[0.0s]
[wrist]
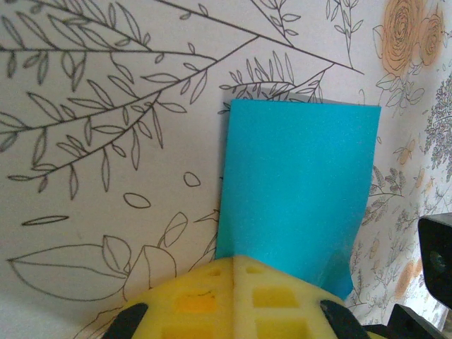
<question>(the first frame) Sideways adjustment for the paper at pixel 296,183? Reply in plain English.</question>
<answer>Roughly 2.5 cm to the right for the paper at pixel 296,183.</answer>
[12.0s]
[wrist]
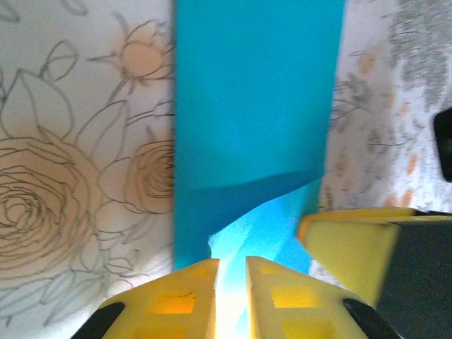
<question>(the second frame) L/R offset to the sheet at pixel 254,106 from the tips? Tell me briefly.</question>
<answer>Looks like 0.9 cm to the right.</answer>
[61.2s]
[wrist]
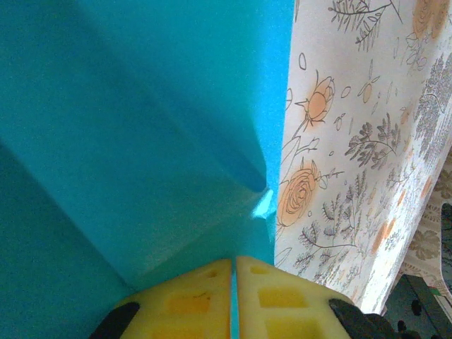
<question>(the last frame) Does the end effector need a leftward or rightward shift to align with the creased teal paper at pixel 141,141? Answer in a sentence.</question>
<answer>For the creased teal paper at pixel 141,141, it's left.</answer>
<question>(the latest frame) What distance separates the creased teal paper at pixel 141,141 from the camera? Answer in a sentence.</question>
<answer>The creased teal paper at pixel 141,141 sits about 5.5 cm away.</answer>
